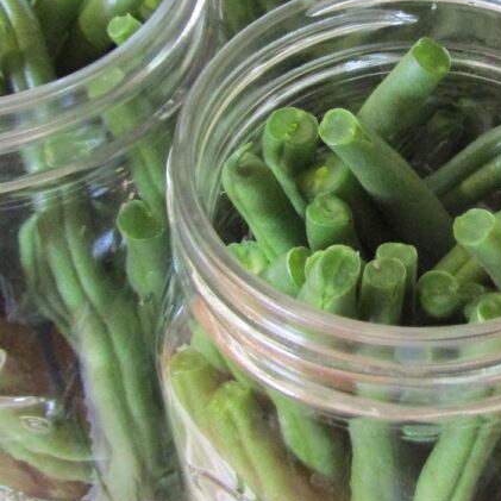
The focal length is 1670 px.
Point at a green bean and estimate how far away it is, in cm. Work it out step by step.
Position in the image: (389, 183)
Opposite edges: (327, 112), (445, 249)
Size in the image = √((445 − 327)² + (249 − 112)²) = 181 px
True size ≈ 3.1 cm
Depth = focal length × true size ÷ size in the image = 1670 × 3.1 ÷ 181 = 28.6 cm
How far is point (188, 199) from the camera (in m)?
0.268
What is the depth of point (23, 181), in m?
0.296
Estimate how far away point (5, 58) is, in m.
0.304
